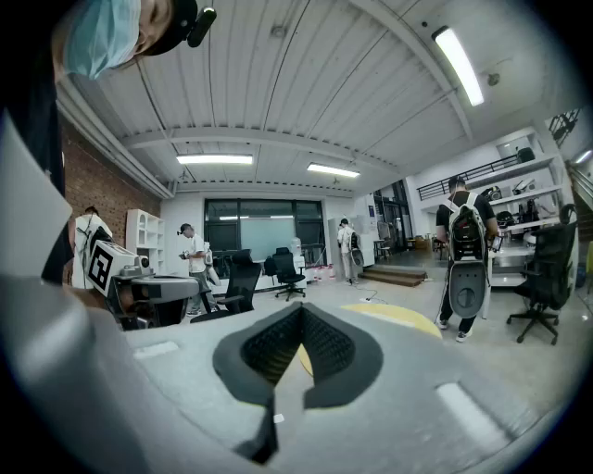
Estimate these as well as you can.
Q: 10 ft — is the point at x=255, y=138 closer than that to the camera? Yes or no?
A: Yes.
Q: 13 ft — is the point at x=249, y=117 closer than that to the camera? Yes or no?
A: Yes.
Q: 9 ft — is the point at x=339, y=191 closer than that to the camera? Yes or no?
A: No.
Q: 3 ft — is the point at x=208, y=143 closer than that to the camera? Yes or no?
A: No.
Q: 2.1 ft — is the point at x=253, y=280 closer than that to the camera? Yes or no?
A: No.
